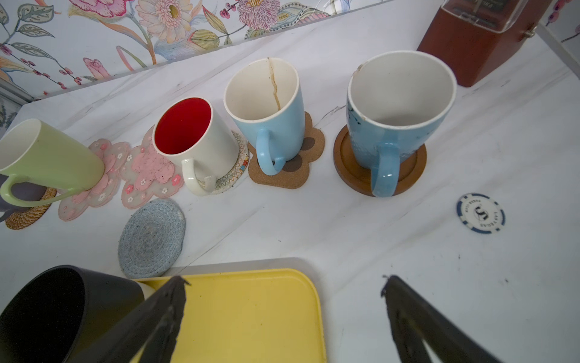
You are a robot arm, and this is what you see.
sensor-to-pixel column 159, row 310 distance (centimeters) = 8
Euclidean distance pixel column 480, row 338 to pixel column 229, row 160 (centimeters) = 31
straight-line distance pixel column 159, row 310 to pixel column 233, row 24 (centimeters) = 53
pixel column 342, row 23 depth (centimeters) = 39
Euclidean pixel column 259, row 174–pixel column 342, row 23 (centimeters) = 32
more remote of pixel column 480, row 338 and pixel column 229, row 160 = pixel column 229, row 160
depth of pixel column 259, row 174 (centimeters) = 29
